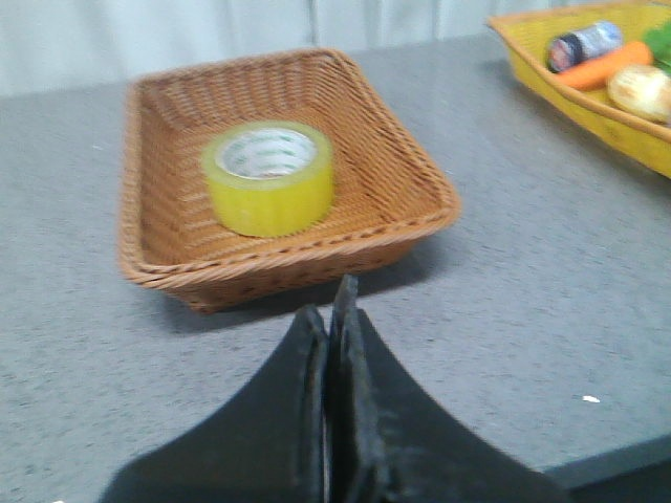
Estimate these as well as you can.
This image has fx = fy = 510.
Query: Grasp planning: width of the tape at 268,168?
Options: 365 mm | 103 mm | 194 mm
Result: 103 mm
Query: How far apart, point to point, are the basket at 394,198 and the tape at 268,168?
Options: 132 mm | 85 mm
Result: 132 mm
